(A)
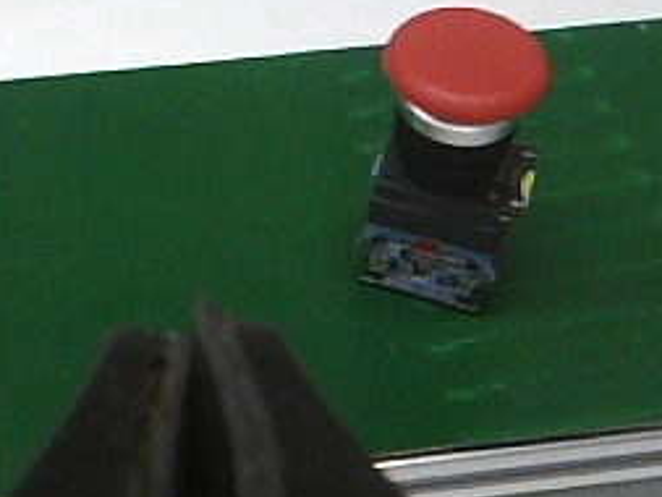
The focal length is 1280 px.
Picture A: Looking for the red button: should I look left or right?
Right
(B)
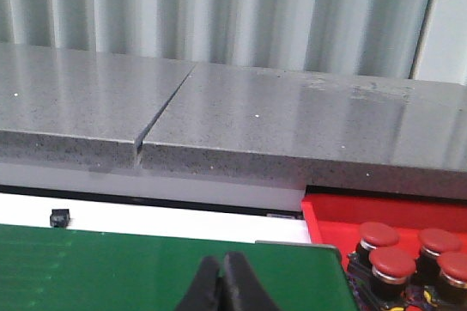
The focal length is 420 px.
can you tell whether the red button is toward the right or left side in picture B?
Right
